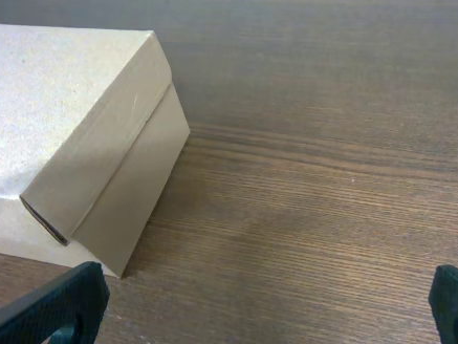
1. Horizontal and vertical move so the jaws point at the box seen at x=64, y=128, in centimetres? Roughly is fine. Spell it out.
left by ten centimetres / up by one centimetre
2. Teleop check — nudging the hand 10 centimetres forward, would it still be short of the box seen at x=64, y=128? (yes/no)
no
